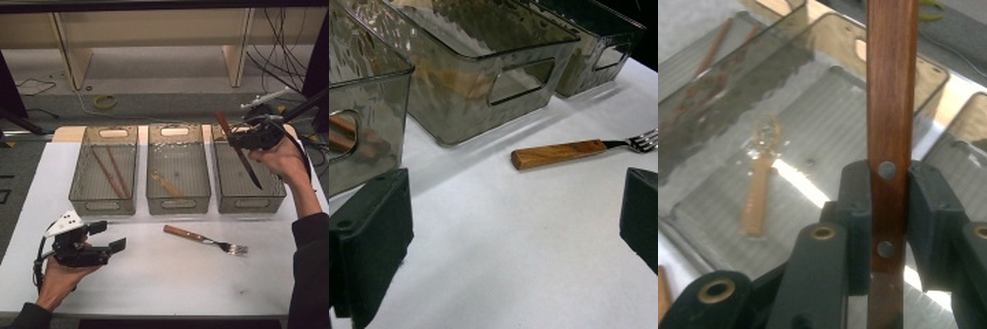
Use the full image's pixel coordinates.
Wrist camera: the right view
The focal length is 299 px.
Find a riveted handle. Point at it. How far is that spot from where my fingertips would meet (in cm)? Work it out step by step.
Where the fingertips would meet: at (885, 181), depth: about 11.2 cm
Riveted handle: at (887, 103), depth: about 7.7 cm
Forward = object depth - fingertip depth = 7.7 - 11.2 = -3.5 cm
Right of the fingertips: about -0.2 cm
Down from the fingertips: about -2.2 cm
Total distance = sqrt(forward^2 + right^2 + down^2) = sqrt((-3.5)^2 + (-0.2)^2 + (-2.2)^2) = 4.1 cm
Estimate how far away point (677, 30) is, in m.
0.38
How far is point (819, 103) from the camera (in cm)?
35.7
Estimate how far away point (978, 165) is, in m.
0.32
